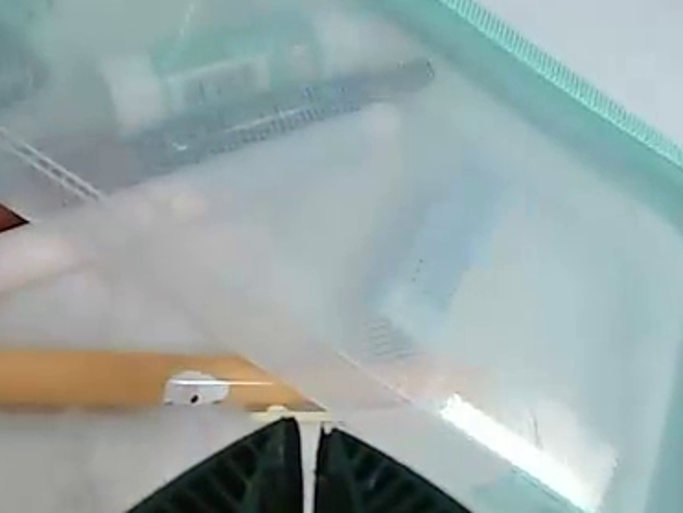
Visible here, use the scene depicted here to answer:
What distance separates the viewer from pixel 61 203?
17.7 centimetres

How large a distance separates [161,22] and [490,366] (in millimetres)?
122

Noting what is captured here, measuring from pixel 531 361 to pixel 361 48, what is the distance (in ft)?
0.332

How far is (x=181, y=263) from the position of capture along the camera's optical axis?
188 millimetres

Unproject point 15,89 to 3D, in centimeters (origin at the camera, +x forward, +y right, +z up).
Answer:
(19.3, -7.4, 3.8)

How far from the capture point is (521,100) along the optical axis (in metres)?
0.260

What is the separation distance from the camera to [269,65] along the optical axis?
22.6 cm

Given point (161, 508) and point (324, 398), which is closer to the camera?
point (161, 508)

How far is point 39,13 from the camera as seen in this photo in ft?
0.674

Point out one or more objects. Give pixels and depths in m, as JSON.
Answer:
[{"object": "grey pen", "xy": [267, 107], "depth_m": 0.219}, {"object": "small pale block", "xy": [431, 256], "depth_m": 0.218}]

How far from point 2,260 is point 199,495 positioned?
0.084 metres

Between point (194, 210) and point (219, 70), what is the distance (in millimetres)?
44

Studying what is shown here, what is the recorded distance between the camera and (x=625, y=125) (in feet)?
0.877

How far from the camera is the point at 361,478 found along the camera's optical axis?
0.116 m

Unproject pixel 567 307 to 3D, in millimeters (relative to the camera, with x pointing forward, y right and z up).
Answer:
(228, 63, -14)

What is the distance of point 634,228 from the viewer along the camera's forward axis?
9.98 inches

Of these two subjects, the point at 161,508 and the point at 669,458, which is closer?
the point at 161,508

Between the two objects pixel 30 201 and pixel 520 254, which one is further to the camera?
pixel 520 254
